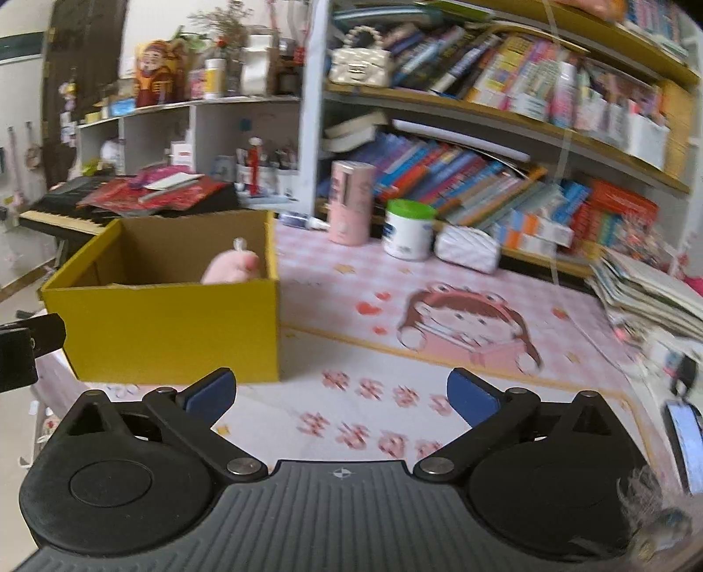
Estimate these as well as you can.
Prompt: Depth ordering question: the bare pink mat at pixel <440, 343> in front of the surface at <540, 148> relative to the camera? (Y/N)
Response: Y.

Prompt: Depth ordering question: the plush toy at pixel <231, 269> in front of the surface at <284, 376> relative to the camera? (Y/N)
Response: N.

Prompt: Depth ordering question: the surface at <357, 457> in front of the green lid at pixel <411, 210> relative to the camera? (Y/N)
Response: Y.

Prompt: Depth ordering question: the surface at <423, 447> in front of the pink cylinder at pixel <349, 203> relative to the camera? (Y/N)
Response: Y.

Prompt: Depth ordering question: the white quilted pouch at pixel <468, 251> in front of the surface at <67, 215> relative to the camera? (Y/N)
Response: Y.

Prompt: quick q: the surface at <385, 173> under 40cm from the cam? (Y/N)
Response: N.

